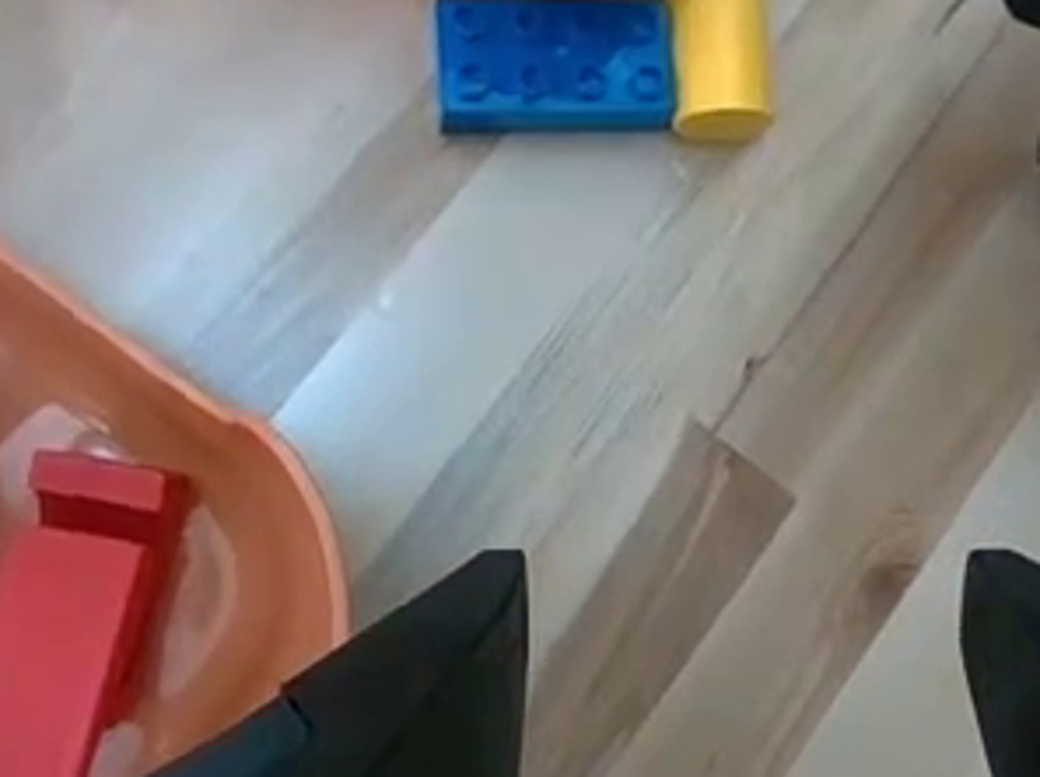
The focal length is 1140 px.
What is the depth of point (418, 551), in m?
0.307
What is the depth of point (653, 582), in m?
0.322
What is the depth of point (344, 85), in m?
0.311
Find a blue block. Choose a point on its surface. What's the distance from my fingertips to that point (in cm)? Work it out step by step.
Where the fingertips would meet: pixel (749, 604), depth ~ 11.0 cm
Blue block: pixel (551, 61), depth ~ 30.5 cm
Ahead = object depth - fingertip depth = 30.5 - 11.0 = 19.5 cm
Right of the fingertips ~ -3.5 cm
Down from the fingertips ~ -11.2 cm
Total distance = sqrt(ahead**2 + right**2 + down**2) = sqrt(19.5**2 + (-3.5)**2 + (-11.2)**2) = 22.8 cm
